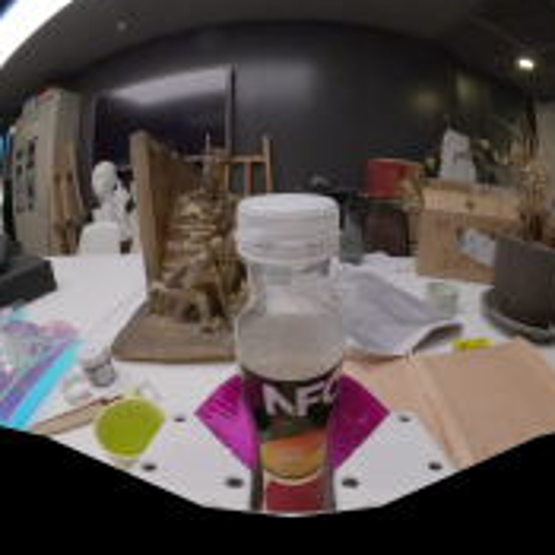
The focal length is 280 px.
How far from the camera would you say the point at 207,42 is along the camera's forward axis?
1832 millimetres

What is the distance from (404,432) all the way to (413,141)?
272.8cm

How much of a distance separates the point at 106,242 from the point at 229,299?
4.967 feet

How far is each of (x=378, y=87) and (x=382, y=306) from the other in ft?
7.790

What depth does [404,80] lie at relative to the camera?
1.924 meters

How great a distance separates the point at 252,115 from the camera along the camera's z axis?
2.108 m

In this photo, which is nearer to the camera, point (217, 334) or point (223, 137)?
point (217, 334)

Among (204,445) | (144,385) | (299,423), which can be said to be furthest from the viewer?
(144,385)

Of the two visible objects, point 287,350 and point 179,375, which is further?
point 179,375

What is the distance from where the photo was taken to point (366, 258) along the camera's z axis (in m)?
0.979

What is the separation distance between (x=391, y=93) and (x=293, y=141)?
1074 mm

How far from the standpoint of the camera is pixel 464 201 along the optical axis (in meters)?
0.688

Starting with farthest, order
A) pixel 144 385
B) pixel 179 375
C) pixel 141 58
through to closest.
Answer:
pixel 141 58 → pixel 179 375 → pixel 144 385

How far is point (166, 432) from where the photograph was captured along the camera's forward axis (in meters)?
0.082

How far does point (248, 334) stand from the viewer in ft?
0.309

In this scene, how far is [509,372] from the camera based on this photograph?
322 mm

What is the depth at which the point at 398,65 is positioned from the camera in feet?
6.128

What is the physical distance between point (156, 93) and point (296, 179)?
158.6 cm

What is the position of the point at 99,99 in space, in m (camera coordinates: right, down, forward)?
(-1.881, -1.782, 1.923)

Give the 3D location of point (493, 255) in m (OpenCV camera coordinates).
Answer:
(0.650, -0.059, 0.648)

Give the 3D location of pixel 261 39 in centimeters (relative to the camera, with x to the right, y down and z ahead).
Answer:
(-19.0, -218.6, 183.5)

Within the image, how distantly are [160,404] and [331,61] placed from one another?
2721mm

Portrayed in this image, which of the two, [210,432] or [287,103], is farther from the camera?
[287,103]
